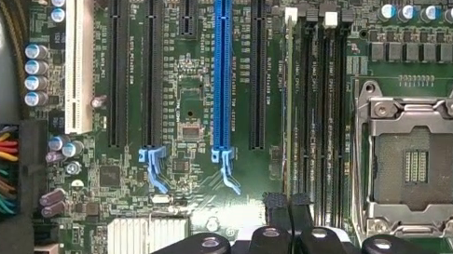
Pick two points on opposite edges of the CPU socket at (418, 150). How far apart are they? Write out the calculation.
Physical size ~ 8.3 cm
Endpoints: (418, 236), (419, 97)
Size in the image = sqrt((419 - 418)**2 + (236 - 97)**2) = 139 px
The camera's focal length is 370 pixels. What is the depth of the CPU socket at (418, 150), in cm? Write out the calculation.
Distance from the camera = focal length * physical size / size in the image = 370 * 8.3 / 139 = 22.1 cm
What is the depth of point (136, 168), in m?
0.219
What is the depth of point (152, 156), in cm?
20.4
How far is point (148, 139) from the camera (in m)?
0.212
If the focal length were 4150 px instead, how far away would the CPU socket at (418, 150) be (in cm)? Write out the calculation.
Distance from the camera = focal length * physical size / size in the image = 4150 * 8.3 / 139 = 247.8 cm
